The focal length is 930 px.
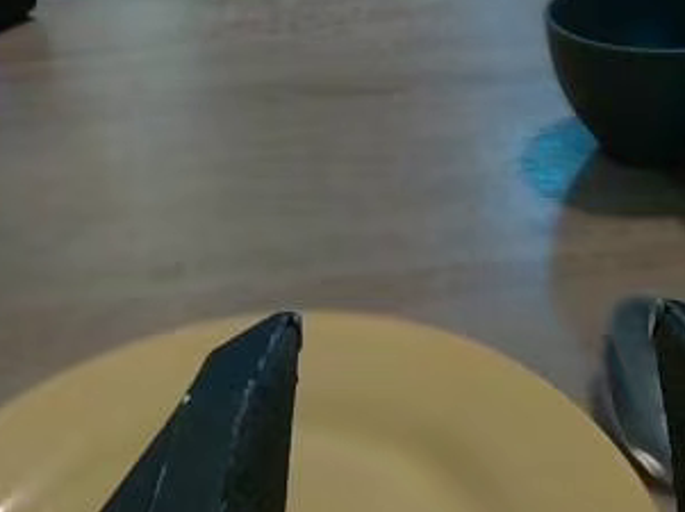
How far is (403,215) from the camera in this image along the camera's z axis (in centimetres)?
38.8

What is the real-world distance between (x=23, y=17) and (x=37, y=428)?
0.47m

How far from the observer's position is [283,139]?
461mm

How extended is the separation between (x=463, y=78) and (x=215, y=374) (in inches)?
16.61

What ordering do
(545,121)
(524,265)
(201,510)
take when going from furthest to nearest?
(545,121) → (524,265) → (201,510)

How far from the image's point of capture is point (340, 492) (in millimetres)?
252

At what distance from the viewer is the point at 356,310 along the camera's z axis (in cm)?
33.6

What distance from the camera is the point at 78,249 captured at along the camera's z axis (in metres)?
0.40

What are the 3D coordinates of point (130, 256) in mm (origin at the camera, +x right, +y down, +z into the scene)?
(-85, 0, 390)

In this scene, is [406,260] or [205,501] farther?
[406,260]

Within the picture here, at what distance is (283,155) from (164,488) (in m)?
0.38

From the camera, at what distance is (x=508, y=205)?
1.254 ft

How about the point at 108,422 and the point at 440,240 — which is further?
the point at 440,240

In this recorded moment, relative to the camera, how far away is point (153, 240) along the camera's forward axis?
398mm

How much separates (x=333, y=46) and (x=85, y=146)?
160 millimetres

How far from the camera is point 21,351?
1.132 feet

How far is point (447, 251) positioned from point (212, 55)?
266 millimetres

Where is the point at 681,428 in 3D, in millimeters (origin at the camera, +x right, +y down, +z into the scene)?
(36, 18, 98)

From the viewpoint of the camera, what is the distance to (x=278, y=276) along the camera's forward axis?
0.36 m

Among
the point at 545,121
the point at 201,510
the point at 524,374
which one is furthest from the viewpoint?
the point at 545,121

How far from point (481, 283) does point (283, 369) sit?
0.812 feet

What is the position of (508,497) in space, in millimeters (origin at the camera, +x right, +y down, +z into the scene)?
(43, 61, 238)

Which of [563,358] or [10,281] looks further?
[10,281]
